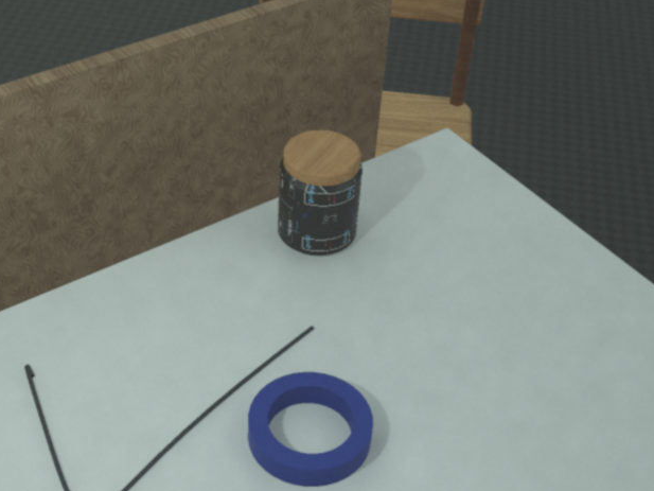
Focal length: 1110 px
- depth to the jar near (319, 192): 1105 millimeters
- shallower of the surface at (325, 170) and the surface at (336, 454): the surface at (336, 454)
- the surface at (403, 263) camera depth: 1168 millimeters
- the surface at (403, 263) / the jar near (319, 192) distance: 130 millimeters
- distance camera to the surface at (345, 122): 1454 millimeters
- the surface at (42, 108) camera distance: 1146 millimeters
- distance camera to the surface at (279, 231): 1177 millimeters
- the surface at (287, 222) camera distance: 1149 millimeters
